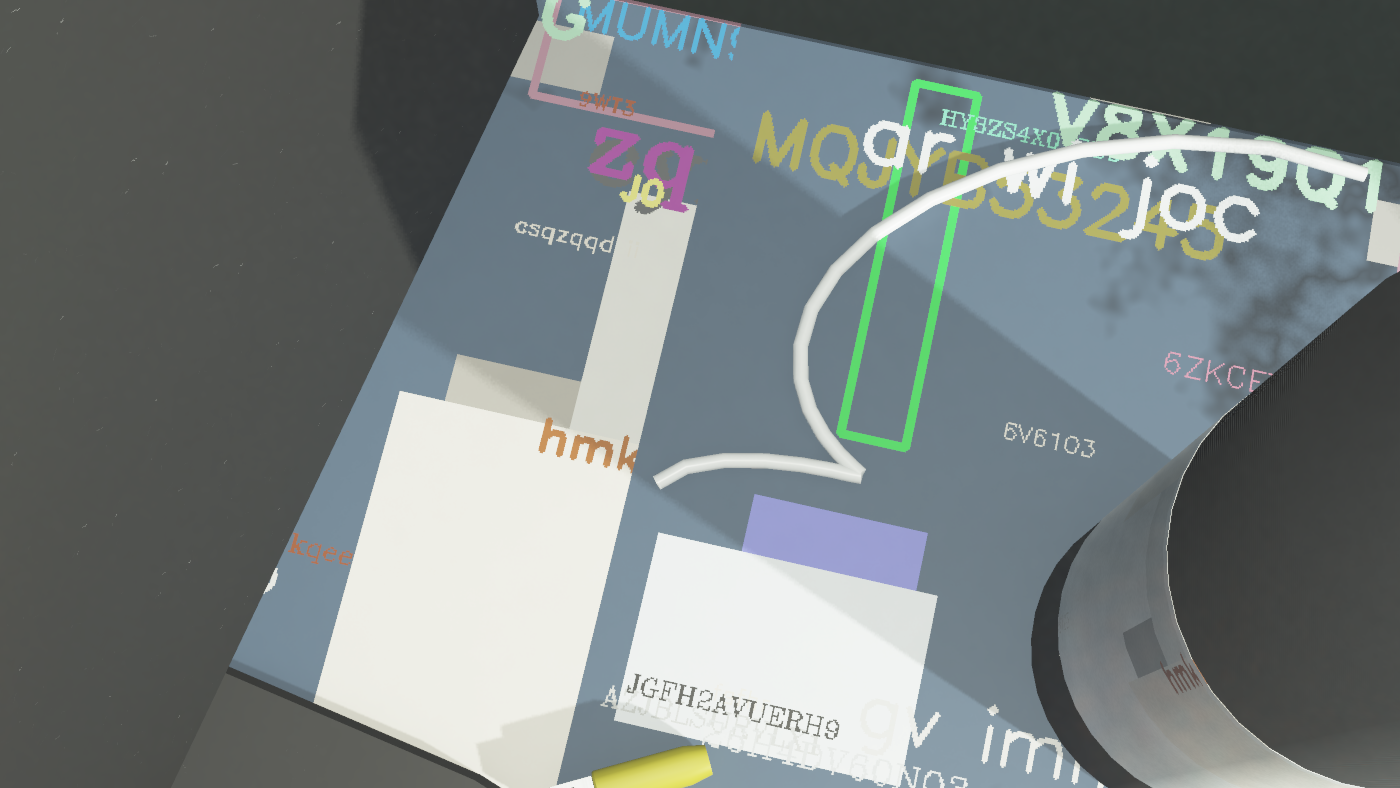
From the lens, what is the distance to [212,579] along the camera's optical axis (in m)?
0.403

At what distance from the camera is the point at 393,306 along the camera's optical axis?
1.500 ft

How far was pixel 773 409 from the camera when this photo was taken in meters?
0.544

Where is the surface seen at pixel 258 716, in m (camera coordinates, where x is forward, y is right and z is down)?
(0.511, -0.121, 0.088)

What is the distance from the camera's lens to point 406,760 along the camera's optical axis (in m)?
0.509

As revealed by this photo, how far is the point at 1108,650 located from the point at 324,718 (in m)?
0.214

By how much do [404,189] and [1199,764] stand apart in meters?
0.222

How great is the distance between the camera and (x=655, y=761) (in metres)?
0.507

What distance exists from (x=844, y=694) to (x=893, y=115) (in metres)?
0.175

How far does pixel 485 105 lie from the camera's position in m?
0.467

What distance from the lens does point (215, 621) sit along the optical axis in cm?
41.7

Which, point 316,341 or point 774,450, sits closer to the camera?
point 316,341

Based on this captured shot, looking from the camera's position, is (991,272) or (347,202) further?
(991,272)

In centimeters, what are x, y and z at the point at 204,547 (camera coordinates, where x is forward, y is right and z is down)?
(38.9, -10.3, 3.2)

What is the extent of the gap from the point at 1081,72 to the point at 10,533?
886 millimetres

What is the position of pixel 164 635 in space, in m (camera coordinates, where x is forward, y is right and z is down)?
(0.386, -0.111, 0.050)

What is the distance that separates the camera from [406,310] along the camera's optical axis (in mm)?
551

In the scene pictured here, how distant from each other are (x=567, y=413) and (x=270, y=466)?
0.471ft

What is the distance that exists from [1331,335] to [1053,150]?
10.27 inches

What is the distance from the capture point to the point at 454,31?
41.7cm
